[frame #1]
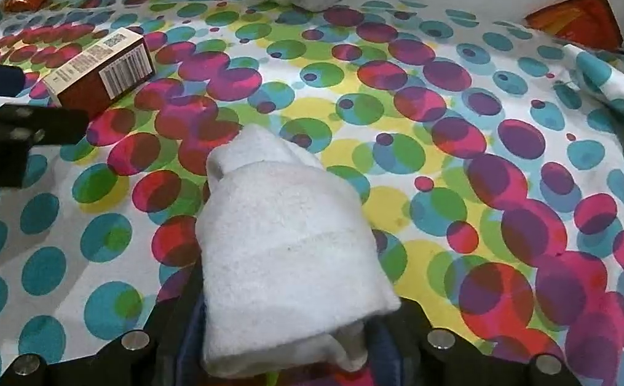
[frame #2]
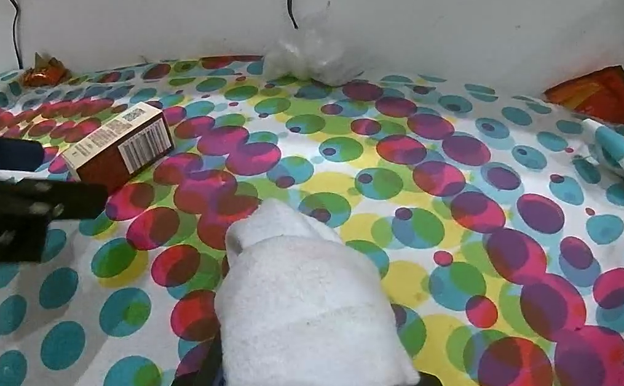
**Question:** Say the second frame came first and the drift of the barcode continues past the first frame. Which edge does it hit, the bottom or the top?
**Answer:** The top.

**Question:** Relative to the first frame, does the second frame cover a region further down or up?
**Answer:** Up.

